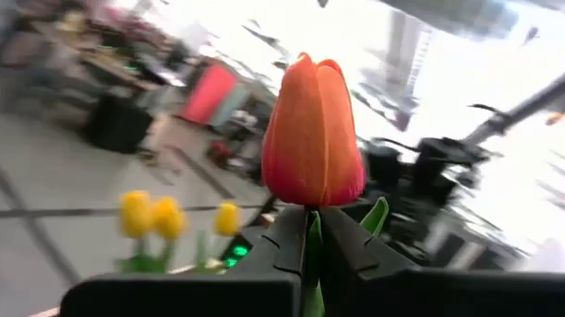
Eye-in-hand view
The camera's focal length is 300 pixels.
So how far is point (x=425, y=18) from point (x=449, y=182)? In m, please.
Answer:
2.26 m
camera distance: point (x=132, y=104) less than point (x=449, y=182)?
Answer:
nope
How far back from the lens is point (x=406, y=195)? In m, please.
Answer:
0.42 m
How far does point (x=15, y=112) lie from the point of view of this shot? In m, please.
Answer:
2.91 m
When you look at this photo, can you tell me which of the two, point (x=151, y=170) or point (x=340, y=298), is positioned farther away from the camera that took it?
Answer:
point (x=151, y=170)
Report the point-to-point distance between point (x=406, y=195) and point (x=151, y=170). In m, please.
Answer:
3.69 m
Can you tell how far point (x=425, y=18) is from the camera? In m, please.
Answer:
2.26 m
